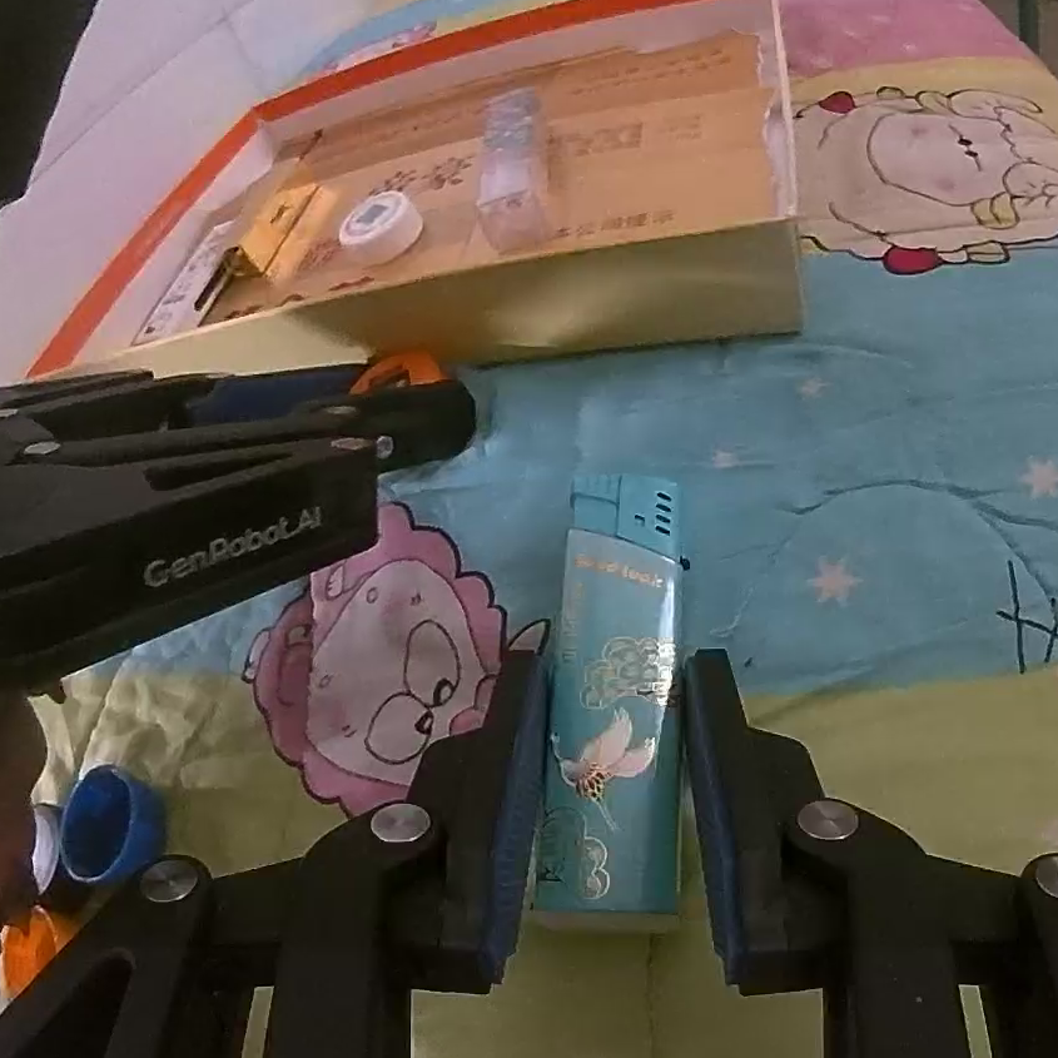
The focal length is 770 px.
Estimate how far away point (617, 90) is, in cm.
30.4
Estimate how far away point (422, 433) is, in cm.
17.5
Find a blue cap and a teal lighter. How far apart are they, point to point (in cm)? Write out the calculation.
Blue cap: at (637, 511), depth ≈ 14.1 cm
Teal lighter: at (610, 771), depth ≈ 11.2 cm
Difference across the image ≈ 3.9 cm
Depth difference = 14.1 − 11.2 = 2.9 cm
Straight-line distance = √(difference across the image² + depth difference²) = √(3.9² + 2.9²) = 4.9 cm
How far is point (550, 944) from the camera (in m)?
0.11
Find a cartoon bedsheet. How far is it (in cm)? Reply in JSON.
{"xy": [1021, 545], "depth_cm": 13.5}
